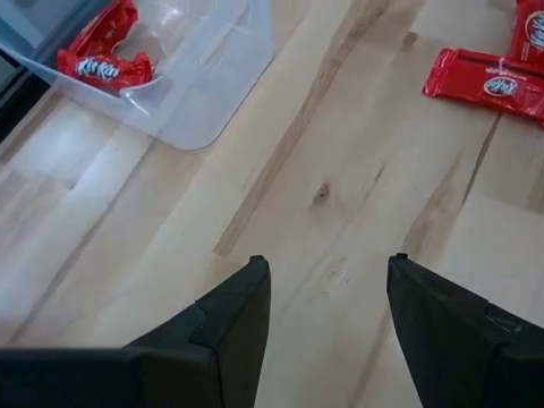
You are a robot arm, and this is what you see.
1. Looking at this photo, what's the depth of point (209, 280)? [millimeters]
240mm.
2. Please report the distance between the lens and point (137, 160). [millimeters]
292mm.
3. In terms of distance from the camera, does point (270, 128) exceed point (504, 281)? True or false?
True.
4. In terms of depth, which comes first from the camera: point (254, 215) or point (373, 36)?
Point (254, 215).
